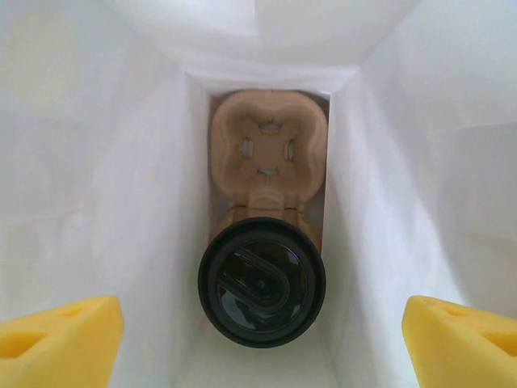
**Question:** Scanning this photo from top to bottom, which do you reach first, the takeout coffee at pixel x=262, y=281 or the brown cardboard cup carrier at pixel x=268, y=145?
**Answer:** The brown cardboard cup carrier.

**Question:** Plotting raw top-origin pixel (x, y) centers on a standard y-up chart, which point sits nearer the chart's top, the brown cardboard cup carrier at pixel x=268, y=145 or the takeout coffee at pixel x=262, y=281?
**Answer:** The takeout coffee.

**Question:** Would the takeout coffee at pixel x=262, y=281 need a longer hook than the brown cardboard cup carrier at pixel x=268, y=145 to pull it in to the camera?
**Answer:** No.

